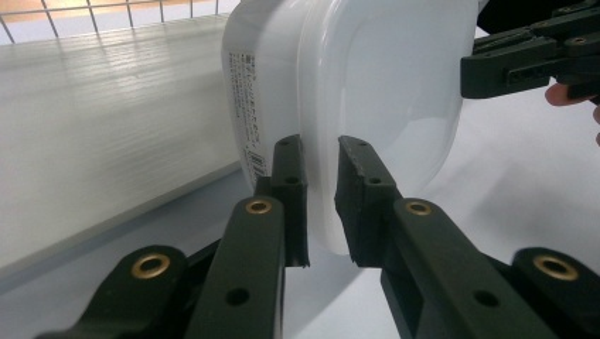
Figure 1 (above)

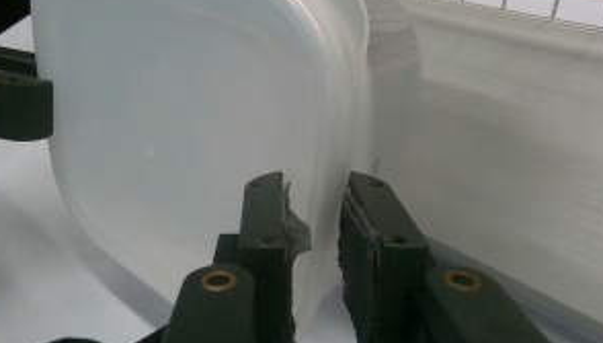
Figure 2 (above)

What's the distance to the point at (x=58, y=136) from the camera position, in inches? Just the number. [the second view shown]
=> 7.2
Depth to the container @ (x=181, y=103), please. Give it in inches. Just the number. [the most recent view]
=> 5.4
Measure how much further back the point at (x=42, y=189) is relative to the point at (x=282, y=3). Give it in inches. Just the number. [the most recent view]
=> 6.8
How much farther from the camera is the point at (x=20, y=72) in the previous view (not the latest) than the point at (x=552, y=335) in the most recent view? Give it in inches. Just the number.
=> 1.0
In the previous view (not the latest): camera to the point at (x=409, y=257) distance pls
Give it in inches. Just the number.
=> 2.5
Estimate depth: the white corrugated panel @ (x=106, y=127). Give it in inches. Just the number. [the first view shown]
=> 7.2
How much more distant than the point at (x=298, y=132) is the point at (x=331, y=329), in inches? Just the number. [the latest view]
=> 3.1
